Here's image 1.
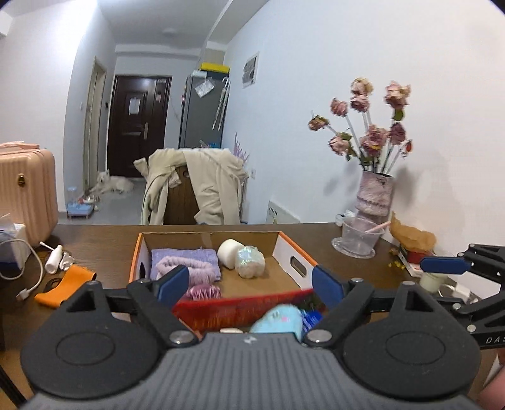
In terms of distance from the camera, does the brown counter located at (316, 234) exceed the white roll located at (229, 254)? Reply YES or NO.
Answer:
YES
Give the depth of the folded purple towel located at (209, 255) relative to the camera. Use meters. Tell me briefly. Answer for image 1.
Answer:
Depth: 0.479 m.
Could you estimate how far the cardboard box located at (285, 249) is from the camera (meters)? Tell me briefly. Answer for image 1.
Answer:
Its depth is about 0.532 m.
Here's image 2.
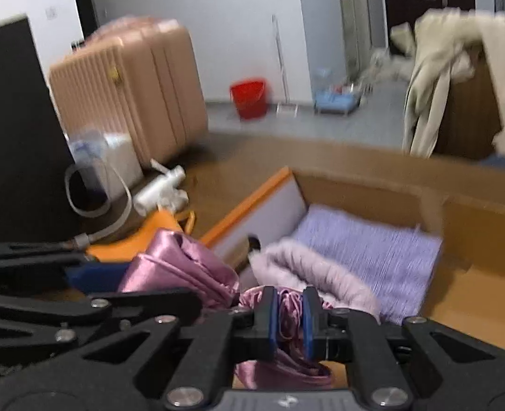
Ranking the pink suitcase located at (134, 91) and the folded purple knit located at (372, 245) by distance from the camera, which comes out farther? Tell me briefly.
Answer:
The pink suitcase.
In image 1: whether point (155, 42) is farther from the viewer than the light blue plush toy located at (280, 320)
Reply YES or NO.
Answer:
YES
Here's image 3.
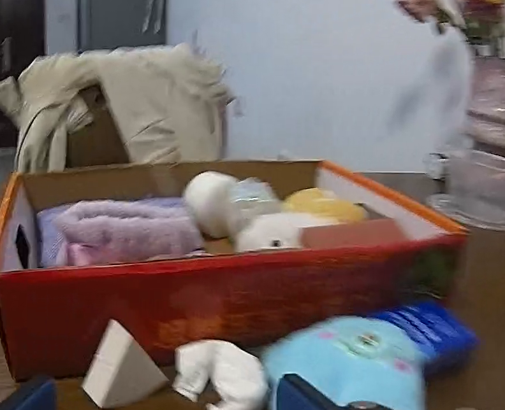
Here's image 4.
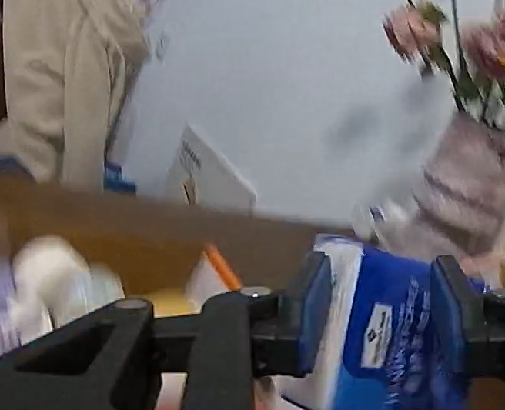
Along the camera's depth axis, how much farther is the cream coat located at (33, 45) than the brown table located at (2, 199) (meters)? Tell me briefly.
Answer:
It's 0.454 m deeper.
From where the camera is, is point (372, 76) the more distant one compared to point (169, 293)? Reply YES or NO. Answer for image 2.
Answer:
YES
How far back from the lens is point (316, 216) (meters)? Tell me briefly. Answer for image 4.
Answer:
Roughly 1.154 m.
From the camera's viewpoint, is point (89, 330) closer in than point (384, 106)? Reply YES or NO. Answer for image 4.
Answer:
YES
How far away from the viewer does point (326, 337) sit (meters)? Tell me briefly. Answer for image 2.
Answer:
I'd say 0.092 m.
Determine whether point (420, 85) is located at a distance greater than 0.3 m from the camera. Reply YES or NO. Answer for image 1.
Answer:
YES
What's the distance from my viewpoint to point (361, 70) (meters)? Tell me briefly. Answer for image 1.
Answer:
It's 0.859 m away.
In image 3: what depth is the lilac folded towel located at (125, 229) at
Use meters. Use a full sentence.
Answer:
The lilac folded towel located at (125, 229) sits about 0.327 m away.
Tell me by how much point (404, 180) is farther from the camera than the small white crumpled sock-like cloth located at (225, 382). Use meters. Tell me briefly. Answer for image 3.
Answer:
Roughly 0.566 m.
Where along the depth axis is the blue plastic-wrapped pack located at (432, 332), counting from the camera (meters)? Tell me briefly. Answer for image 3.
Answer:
0.284 m, roughly.
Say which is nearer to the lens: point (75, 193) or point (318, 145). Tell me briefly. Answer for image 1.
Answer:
Point (318, 145) is closer.
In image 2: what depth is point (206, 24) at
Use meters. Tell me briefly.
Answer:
Close to 2.849 m.
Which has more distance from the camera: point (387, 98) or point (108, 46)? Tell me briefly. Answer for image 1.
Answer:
That's point (108, 46).
